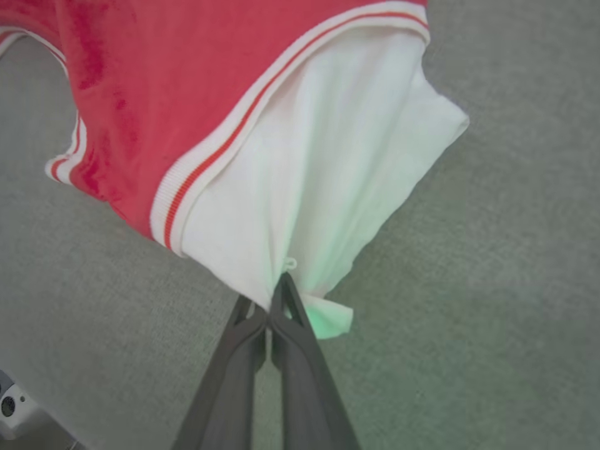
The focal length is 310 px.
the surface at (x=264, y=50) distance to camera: 138 millimeters
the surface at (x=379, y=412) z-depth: 138 millimeters
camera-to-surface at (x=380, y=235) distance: 145 millimeters
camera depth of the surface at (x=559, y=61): 151 millimeters
